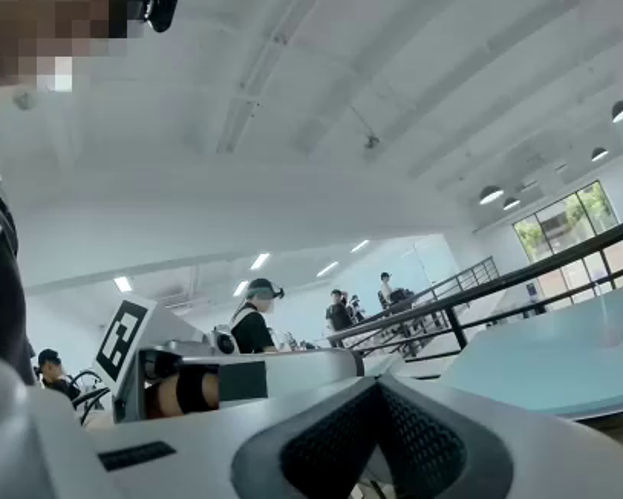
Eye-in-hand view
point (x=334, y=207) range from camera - 3.9 meters
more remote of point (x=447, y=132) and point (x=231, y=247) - point (x=447, y=132)
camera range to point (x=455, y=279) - 5.1 meters
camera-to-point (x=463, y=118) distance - 3.6 meters
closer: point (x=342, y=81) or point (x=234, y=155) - point (x=342, y=81)
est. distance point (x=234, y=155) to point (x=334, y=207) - 1.7 meters
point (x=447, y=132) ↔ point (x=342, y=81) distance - 2.7 meters
